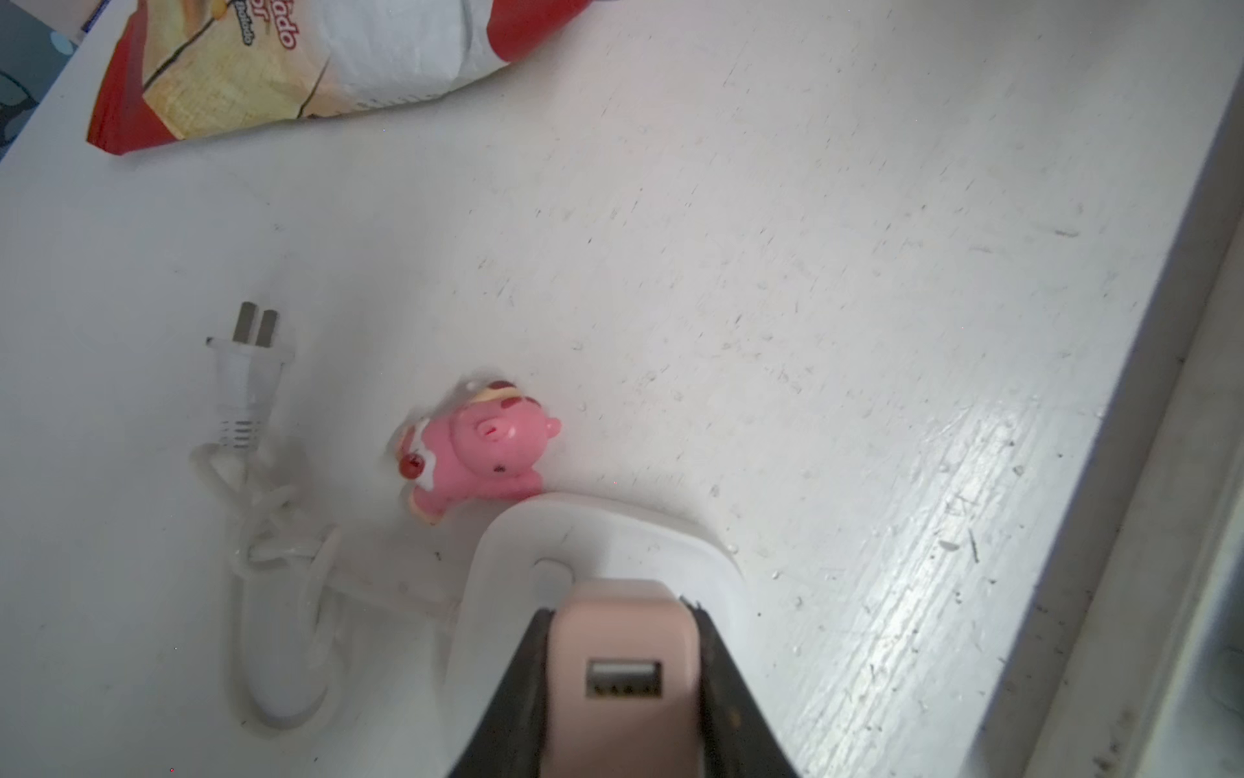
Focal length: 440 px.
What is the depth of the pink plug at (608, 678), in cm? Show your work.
Real size ≈ 2.5 cm
Endpoints: (547, 678), (700, 678)
Apparent size = 700 - 547 = 153 px
Depth = focal length × real size / apparent size = 440 × 2.5 / 153 = 7.2 cm
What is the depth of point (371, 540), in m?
0.188
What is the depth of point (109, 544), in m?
0.201
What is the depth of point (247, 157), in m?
0.219
